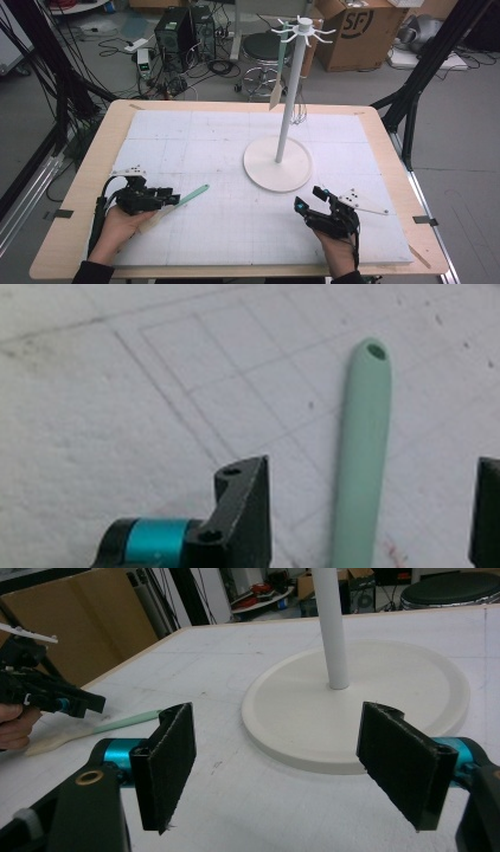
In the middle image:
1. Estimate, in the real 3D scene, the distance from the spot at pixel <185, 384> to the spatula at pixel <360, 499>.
5.9 cm
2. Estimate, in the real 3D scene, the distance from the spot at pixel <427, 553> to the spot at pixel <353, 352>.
7.7 cm
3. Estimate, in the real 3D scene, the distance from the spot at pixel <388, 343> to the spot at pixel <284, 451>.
7.6 cm
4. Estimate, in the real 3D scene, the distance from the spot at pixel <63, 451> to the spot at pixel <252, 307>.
8.2 cm
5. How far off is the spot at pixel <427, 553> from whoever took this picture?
14.1 cm
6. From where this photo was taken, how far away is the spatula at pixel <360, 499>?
13.9 cm
